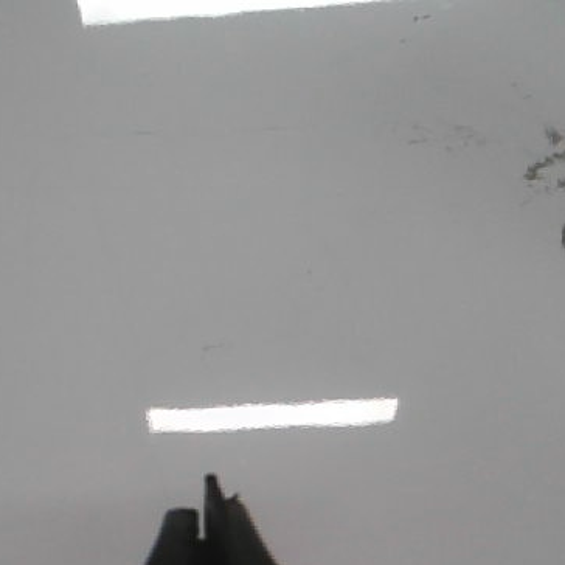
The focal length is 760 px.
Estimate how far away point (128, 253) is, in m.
0.339
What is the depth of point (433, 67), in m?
0.348
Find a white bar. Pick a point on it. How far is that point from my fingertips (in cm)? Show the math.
Where the fingertips would meet: pixel (214, 564), depth ~ 11.7 cm
White bar: pixel (353, 412), depth ~ 32.6 cm
Ahead = object depth - fingertip depth = 32.6 - 11.7 = 20.9 cm
Right of the fingertips ~ 6.4 cm
Down from the fingertips ~ -0.8 cm
Distance = sqrt(ahead**2 + right**2 + down**2) = sqrt(20.9**2 + 6.4**2 + (-0.8)**2) = 21.9 cm
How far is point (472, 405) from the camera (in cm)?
32.5
